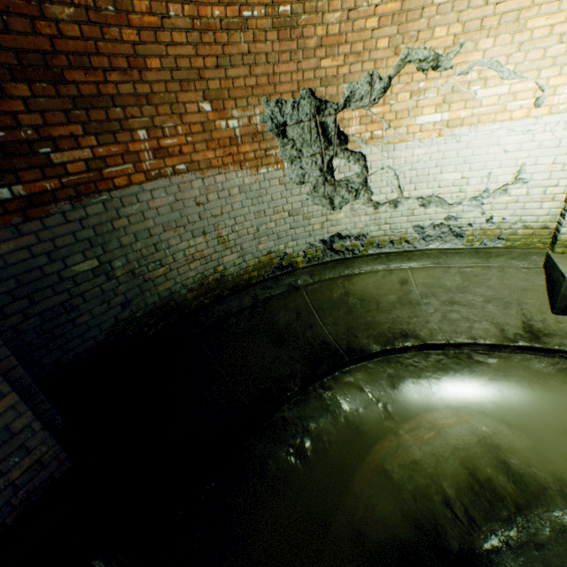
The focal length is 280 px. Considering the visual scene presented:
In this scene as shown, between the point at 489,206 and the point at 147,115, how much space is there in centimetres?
437

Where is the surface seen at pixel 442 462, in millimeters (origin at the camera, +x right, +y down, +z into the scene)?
(1344, 1517, 2396)

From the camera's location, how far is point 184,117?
2.96 m

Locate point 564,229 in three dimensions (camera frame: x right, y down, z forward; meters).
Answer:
(3.57, -0.68, 3.59)

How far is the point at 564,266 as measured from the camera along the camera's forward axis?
347 cm

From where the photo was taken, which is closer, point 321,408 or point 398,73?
point 321,408

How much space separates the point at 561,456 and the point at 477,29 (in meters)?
4.20

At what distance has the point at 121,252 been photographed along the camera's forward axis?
294 centimetres

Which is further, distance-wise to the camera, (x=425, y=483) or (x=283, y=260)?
(x=283, y=260)

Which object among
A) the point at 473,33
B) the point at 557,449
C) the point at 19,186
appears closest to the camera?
the point at 19,186

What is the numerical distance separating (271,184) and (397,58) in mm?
2015

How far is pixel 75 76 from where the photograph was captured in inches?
89.6

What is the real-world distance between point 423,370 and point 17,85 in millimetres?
4464

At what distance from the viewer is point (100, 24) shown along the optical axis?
7.29 feet

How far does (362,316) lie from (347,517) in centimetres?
236

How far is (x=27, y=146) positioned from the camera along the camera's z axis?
86.1 inches

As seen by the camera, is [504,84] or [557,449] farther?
[504,84]

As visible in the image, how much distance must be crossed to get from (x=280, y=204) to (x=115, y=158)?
1.99 metres

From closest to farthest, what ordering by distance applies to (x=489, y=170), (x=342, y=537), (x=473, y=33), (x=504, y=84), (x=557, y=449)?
(x=342, y=537)
(x=557, y=449)
(x=473, y=33)
(x=504, y=84)
(x=489, y=170)

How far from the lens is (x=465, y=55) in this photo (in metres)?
3.19

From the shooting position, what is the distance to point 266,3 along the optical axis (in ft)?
8.97

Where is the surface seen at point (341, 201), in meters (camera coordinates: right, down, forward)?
(0.85, -1.19, 4.13)

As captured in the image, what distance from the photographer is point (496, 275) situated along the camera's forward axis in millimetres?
4051
